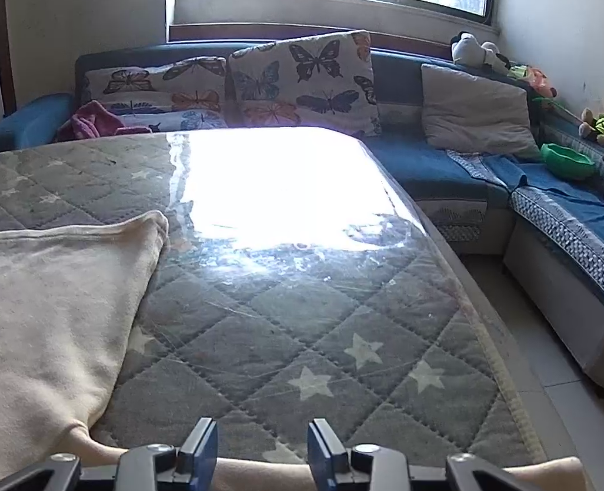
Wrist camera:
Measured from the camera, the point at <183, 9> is 7.4 ft away.
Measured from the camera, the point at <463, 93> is 6.3 ft away.
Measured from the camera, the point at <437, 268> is 1.0 ft away.
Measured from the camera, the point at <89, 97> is 5.4 ft away.
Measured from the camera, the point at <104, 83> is 5.4 ft away.
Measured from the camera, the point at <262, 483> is 0.5 ft away.
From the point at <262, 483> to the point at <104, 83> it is 6.1 ft.
